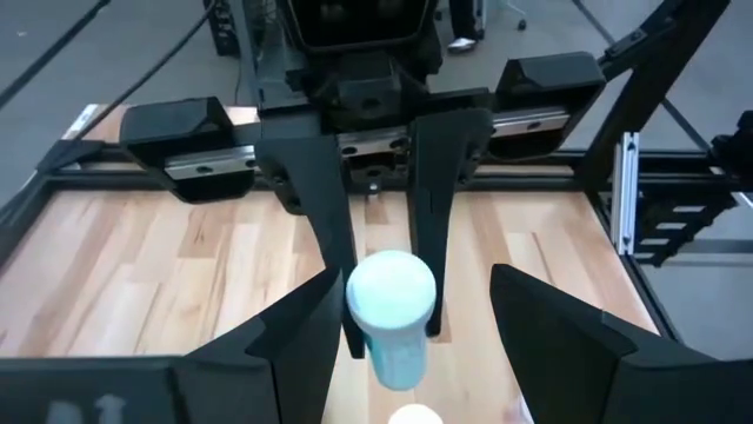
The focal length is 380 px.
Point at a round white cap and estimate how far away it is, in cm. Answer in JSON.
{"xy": [391, 292], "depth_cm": 10.8}
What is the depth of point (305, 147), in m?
0.134
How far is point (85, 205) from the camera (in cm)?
48.2
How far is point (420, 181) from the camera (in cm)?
13.8
